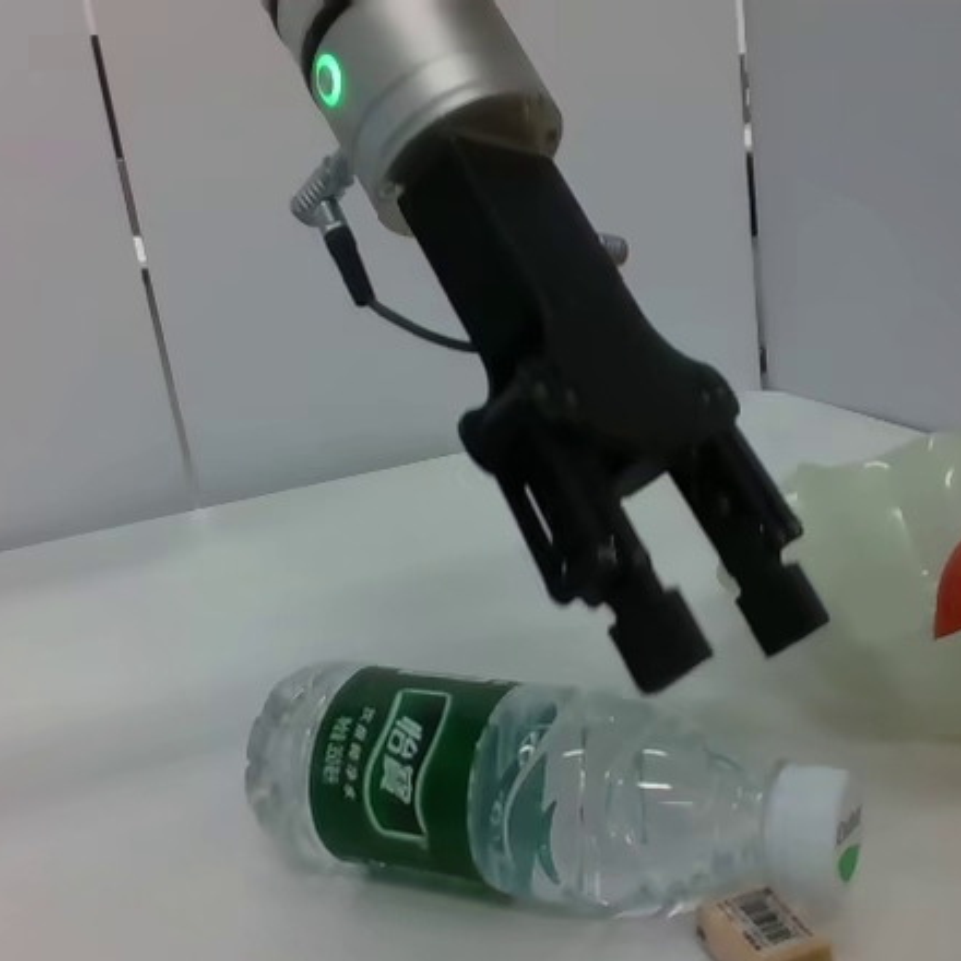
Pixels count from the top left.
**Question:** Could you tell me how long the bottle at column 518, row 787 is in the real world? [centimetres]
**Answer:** 17.7 cm

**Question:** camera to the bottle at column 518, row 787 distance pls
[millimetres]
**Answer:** 356 mm

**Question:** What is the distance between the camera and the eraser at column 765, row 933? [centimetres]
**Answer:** 33.4 cm

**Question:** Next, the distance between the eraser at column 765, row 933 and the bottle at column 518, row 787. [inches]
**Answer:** 2.9 in

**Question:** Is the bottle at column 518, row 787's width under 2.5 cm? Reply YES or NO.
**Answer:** NO

